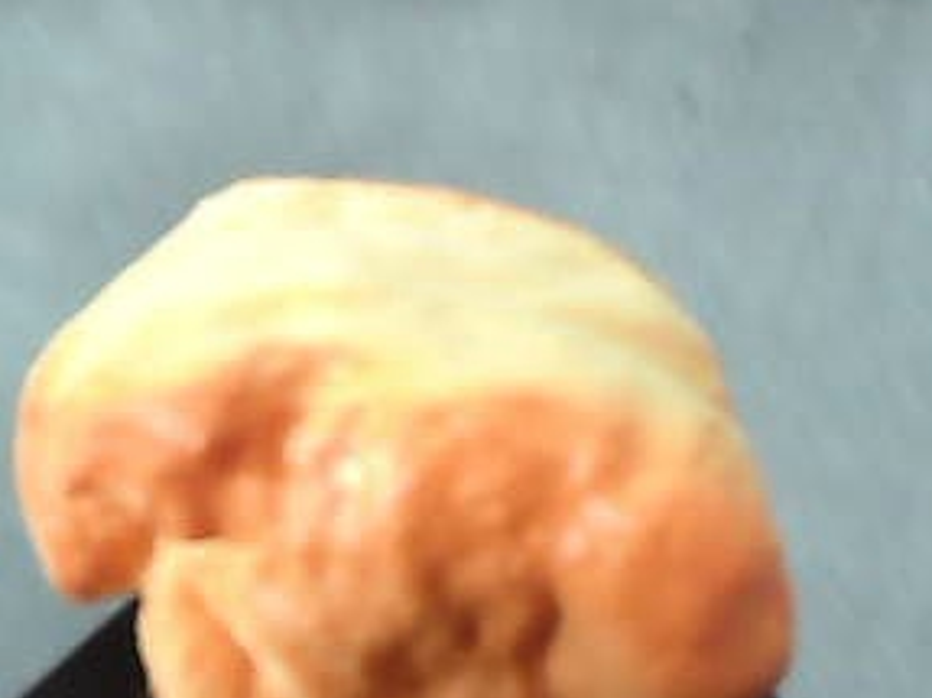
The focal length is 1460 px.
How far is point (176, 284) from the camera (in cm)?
9.2
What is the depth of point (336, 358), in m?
0.083
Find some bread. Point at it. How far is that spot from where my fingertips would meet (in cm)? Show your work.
Where the fingertips would meet: pixel (397, 577), depth ≈ 12.3 cm
Bread: pixel (407, 540), depth ≈ 7.7 cm
Forward = object depth - fingertip depth = 7.7 - 12.3 = -4.6 cm
Right of the fingertips ≈ 0.0 cm
Down from the fingertips ≈ -1.3 cm
Distance = sqrt(forward^2 + right^2 + down^2) = sqrt((-4.6)^2 + 0.0^2 + (-1.3)^2) = 4.8 cm
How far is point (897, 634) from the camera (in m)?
0.310
